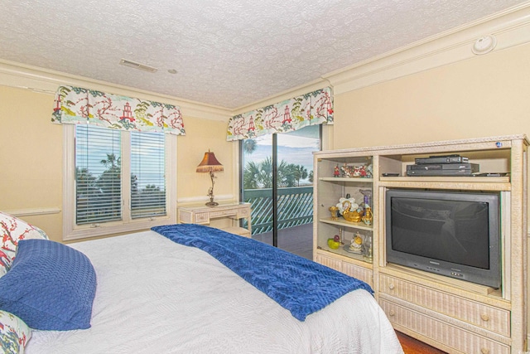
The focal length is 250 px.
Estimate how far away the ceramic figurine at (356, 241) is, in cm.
253.9
